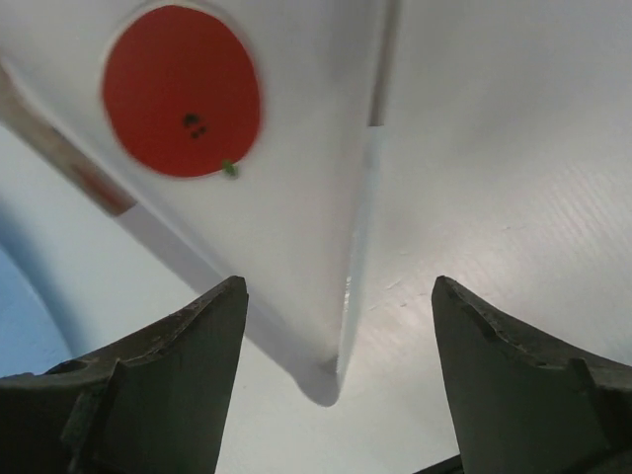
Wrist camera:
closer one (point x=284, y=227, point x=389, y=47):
point x=389, y=47
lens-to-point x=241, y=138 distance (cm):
20.6
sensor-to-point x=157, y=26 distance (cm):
19.7
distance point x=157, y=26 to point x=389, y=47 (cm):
10.7
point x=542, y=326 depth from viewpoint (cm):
19.9
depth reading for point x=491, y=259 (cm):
19.4
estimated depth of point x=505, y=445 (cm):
8.2
